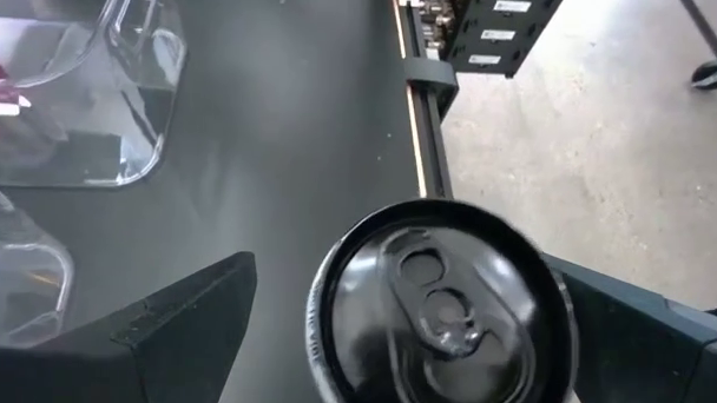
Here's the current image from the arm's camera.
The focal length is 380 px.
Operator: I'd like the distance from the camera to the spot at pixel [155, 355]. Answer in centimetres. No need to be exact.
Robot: around 6 centimetres
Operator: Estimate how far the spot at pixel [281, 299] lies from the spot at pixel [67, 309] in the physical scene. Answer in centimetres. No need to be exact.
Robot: around 12 centimetres
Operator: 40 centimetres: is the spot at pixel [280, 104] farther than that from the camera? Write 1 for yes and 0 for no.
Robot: 0
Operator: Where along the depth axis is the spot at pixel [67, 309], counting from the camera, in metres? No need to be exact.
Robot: around 0.21 metres
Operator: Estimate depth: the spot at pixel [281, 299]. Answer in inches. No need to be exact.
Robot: around 9 inches
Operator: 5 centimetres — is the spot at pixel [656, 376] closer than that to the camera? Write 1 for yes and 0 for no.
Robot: 0
